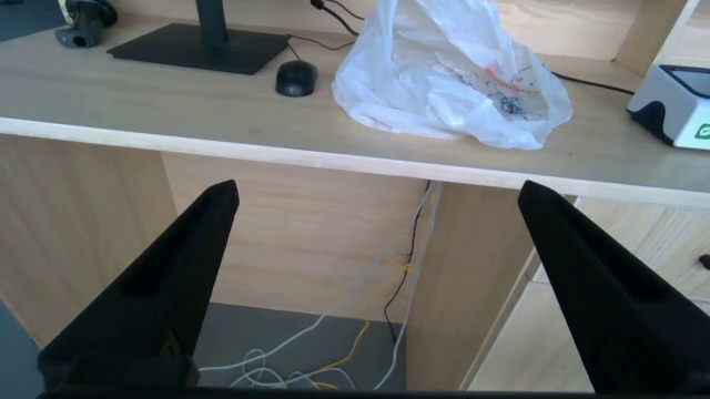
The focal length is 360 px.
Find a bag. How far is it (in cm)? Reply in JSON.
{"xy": [437, 78], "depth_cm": 34.8}
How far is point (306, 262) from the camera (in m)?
1.085
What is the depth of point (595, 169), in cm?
37.8
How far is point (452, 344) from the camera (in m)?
0.681
